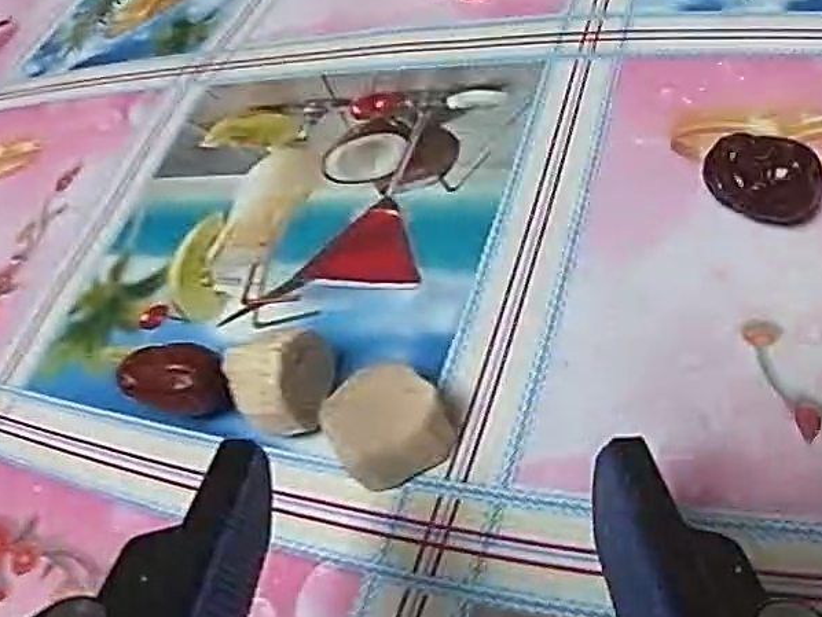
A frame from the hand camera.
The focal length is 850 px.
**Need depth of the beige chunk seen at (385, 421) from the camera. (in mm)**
Depth: 159 mm.

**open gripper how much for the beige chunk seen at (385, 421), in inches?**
Looks like 0.9 in.

